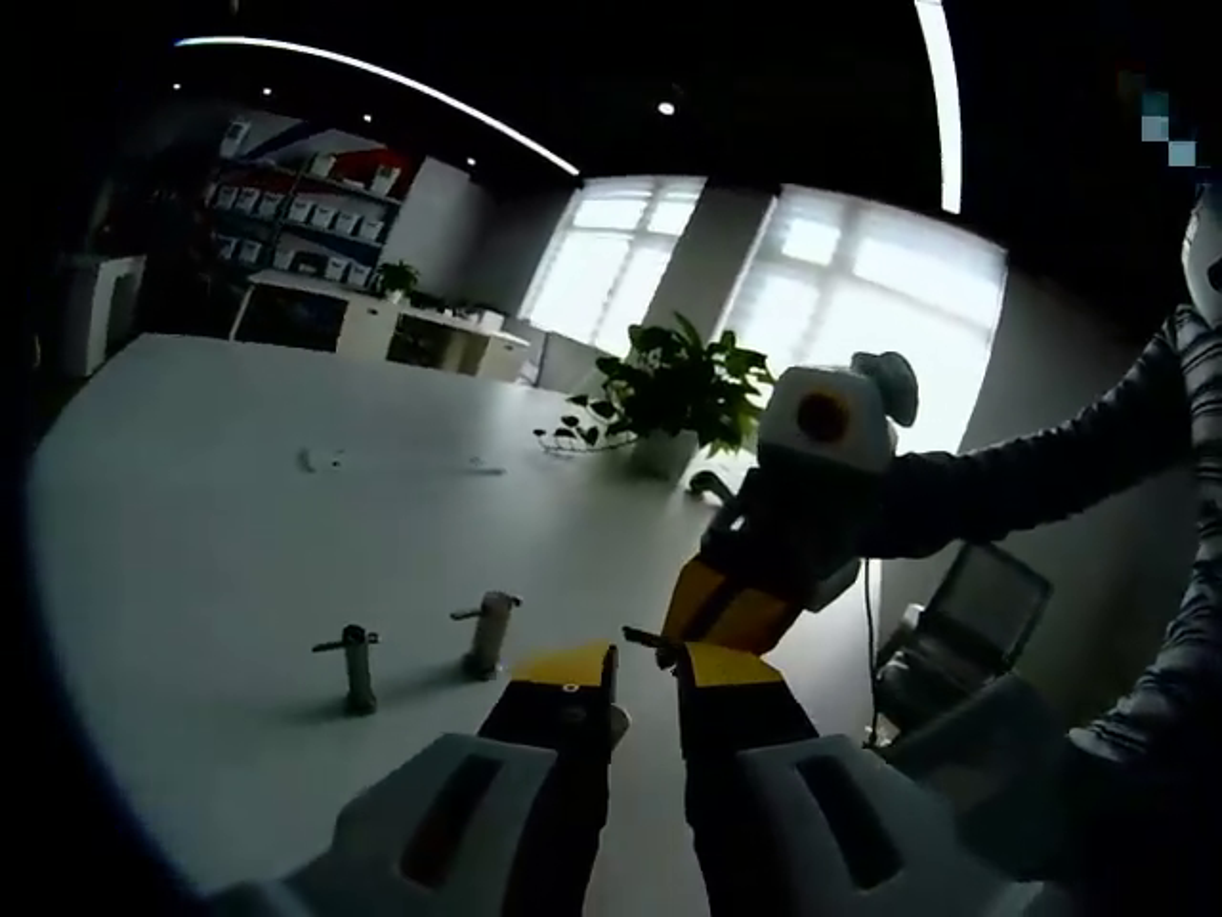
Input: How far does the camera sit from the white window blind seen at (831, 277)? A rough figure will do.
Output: 232 centimeters.
